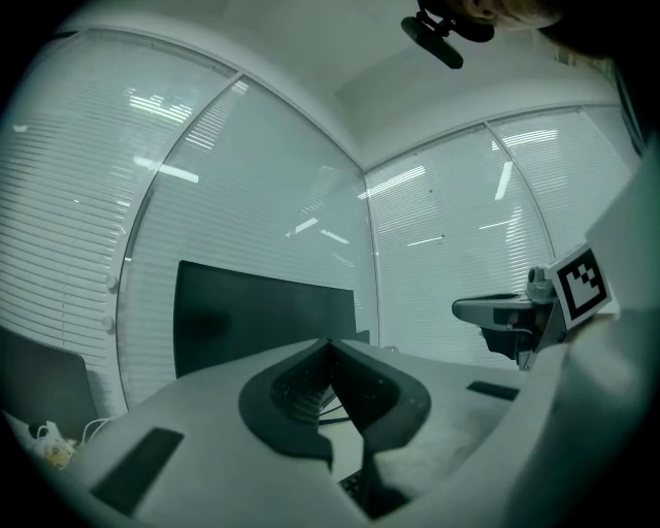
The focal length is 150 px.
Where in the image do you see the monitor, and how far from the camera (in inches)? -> (258,315), 10.5 inches
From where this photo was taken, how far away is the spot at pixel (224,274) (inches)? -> The spot at pixel (224,274) is at a depth of 8.8 inches.
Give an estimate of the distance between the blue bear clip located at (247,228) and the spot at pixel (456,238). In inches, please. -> I'd need a view that shows the blue bear clip, and this one doesn't.
